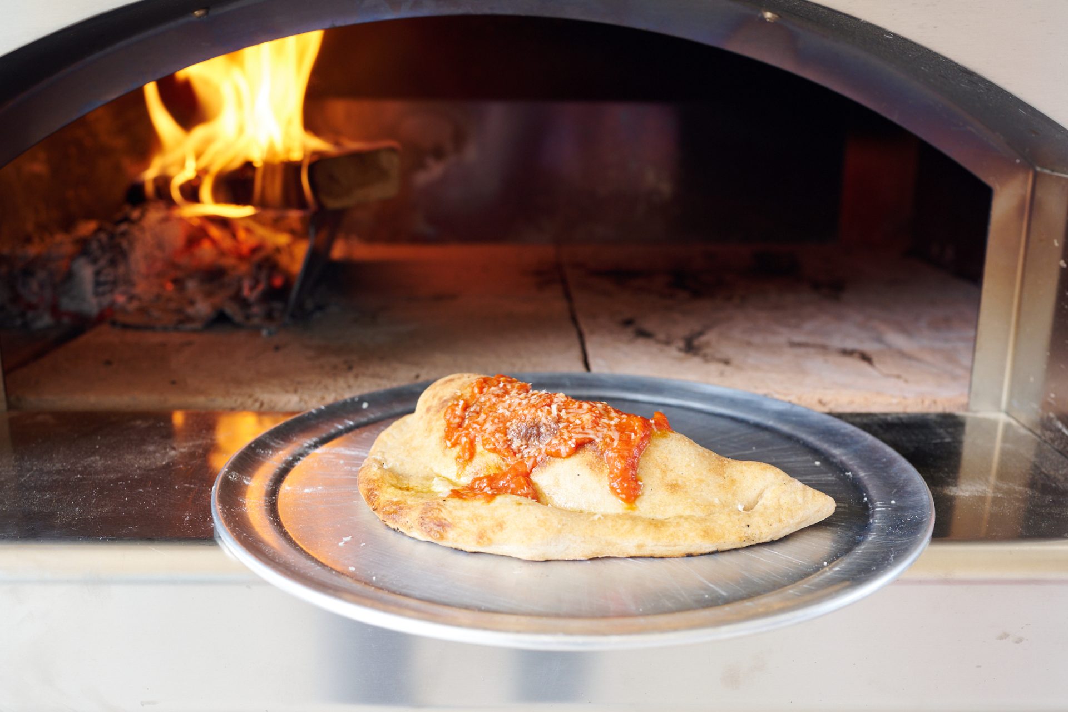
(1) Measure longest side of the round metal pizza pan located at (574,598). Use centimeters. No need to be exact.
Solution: approx. 35 cm
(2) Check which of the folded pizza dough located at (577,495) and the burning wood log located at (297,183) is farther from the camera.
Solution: the burning wood log
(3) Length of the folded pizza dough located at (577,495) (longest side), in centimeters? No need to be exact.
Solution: approx. 24 cm
